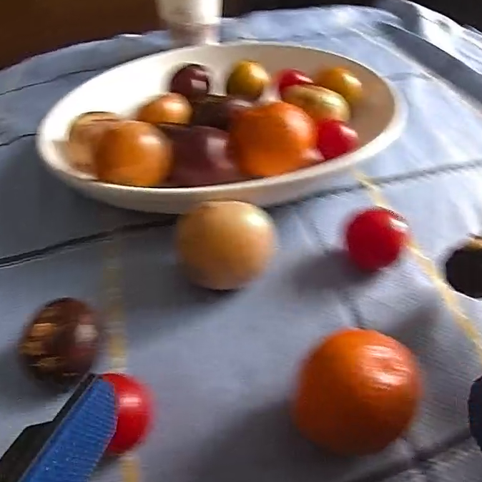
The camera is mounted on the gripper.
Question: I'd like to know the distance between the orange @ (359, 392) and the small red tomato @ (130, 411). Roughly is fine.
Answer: 3 in

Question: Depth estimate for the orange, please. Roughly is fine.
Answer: 5 in

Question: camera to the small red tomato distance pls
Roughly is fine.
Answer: 6 in

